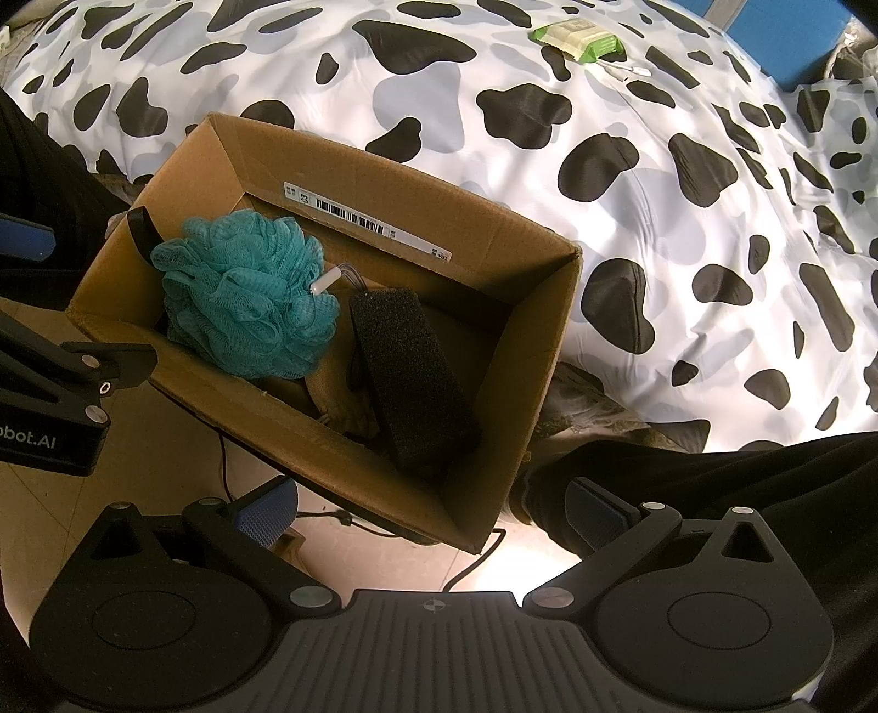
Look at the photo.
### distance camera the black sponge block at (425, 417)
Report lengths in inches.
8.0

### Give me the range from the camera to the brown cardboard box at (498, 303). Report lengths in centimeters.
28.0

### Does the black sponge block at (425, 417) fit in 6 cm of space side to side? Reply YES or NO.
YES

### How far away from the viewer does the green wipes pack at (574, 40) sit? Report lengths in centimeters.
26.1

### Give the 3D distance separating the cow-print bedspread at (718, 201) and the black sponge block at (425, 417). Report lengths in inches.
11.2

